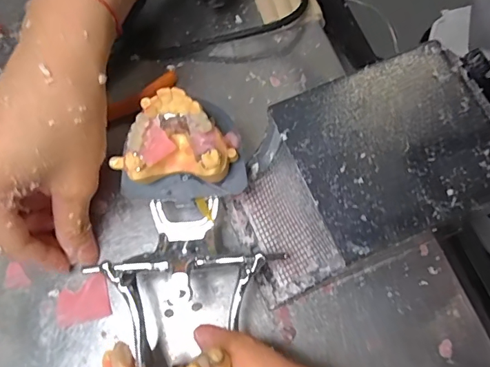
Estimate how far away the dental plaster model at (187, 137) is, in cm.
24.2
